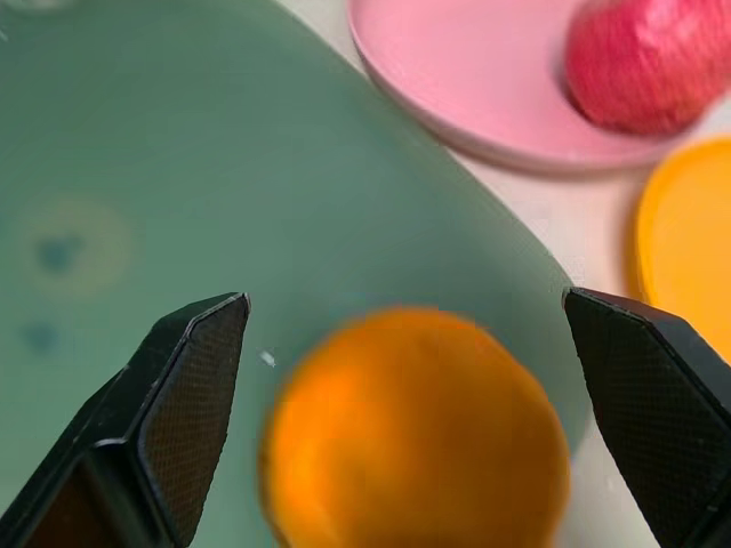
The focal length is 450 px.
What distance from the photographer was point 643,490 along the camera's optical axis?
2.90 inches

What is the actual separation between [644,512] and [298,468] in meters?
0.061

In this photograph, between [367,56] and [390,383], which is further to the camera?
[367,56]

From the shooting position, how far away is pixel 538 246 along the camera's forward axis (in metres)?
0.184

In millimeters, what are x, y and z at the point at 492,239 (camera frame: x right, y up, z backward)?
(54, 13, -182)

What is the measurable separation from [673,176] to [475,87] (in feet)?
0.325

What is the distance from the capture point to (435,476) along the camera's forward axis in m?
0.090

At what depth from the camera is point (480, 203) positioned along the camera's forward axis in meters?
0.191

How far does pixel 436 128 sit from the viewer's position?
8.13 inches

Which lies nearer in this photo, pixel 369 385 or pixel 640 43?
pixel 369 385

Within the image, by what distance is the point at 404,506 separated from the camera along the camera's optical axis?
0.088 m

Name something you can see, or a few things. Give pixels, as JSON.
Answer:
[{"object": "fruit", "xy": [418, 441]}]

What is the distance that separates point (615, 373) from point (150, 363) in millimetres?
79

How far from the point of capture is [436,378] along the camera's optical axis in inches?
3.88

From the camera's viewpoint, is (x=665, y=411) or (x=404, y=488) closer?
(x=665, y=411)

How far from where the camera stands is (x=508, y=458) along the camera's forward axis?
91 millimetres

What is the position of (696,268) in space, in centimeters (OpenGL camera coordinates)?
(13.9, 0.1, -18.4)
